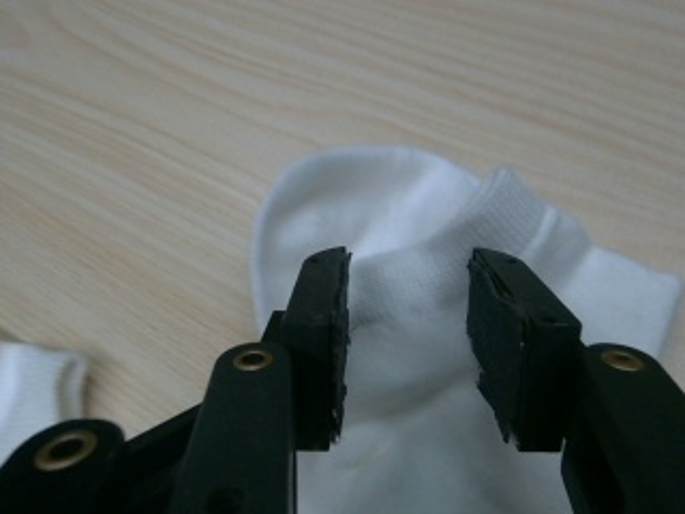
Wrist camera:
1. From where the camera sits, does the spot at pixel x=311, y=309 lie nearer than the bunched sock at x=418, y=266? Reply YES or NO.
YES
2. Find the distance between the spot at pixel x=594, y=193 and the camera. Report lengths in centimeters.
13.6 cm
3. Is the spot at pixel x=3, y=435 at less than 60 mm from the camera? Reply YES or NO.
NO
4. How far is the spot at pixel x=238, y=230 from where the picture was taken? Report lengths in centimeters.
14.4 cm
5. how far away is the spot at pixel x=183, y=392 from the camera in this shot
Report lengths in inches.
4.8 in
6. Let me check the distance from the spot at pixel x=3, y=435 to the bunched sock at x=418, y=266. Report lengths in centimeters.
10.7 cm
